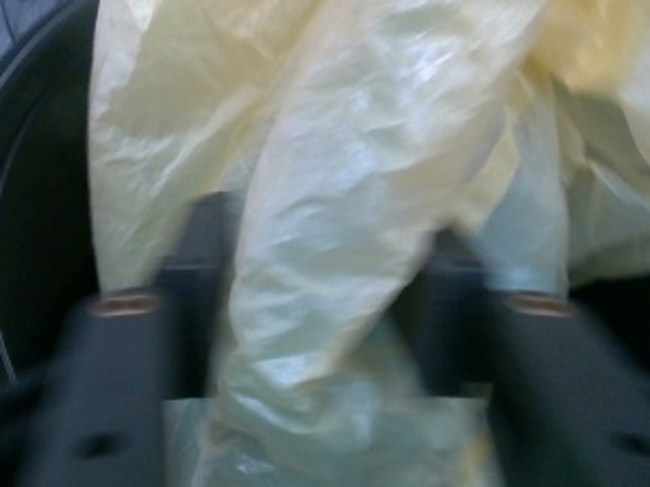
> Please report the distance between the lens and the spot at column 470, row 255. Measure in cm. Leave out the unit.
8.5
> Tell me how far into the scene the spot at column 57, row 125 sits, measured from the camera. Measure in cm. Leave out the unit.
16.1
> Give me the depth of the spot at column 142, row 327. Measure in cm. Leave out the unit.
6.7
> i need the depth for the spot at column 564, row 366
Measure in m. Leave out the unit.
0.065
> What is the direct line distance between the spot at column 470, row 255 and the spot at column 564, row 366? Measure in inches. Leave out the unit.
1.0
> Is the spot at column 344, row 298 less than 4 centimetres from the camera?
nope
